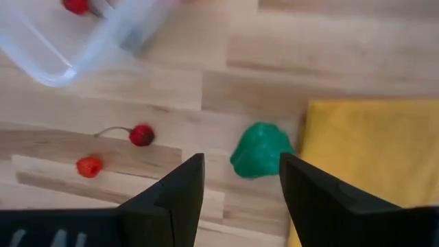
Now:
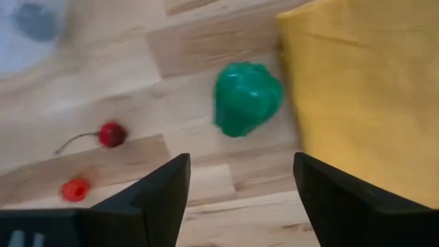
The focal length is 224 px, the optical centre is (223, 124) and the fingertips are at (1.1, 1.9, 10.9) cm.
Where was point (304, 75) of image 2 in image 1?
[314, 150]
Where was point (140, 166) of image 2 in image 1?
[153, 167]
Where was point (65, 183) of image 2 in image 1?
[84, 158]
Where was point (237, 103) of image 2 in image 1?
[257, 156]
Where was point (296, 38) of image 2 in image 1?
[317, 124]
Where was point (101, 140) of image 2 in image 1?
[130, 136]
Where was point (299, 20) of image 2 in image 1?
[325, 113]
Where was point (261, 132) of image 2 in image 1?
[262, 179]
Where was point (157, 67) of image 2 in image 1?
[201, 99]
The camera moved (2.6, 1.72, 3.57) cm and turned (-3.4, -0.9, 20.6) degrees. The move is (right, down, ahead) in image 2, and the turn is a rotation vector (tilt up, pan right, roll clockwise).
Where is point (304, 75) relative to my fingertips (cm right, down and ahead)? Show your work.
Match in image 1: (314, 150)
Lens distortion: small
With the camera's turn undone = (314, 150) rotated by (3.4, 0.9, -20.6) degrees = (319, 103)
Disparity in y = 103 - 75 = 28 px
Pixels from centre = 103 - 124 = -21 px
Depth = (focal length * move down - pixels from centre * move ahead) / disparity = (224 * 1.72 - (-21) * 3.57) / 28 = (385.28 - (-74.97)) / 28 = 460.25 / 28 = 16.4 cm
Right of the camera = (x - centre x) * depth / focal length = (304 - 223) * 16.4 / 224 = 5.9 cm
Down from the camera = (y - centre y) * depth / focal length = (75 - 124) * 16.4 / 224 = -3.6 cm
Offset = (right, down, depth) - fingertips = (5.9, -3.6, 16.4) - (1.1, 1.9, 10.9) = (4.8, -5.5, 5.5) cm
Between the fingers? no
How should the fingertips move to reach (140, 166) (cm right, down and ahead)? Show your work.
Match in image 1: (153, 167)
Lens distortion: small
With the camera's turn undone = (153, 167) rotated by (3.4, 0.9, -20.6) degrees = (175, 174)
Disparity in x = 175 - 140 = 35 px
Pixels from centre = 175 - 223 = -48 px
Depth = (focal length * move right - pixels from centre * move ahead) / disparity = (224 * 2.6 - (-48) * 3.57) / 35 = (582.4 - (-171.36)) / 35 = 753.76 / 35 = 21.5 cm
Right of the camera ~ -8.1 cm
Down from the camera ~ 4.1 cm
Offset = (right, down, depth) - fingertips = (-8.1, 4.1, 21.5) - (1.1, 1.9, 10.9) = (-9.2, 2.2, 10.6) cm
Between the fingers? no
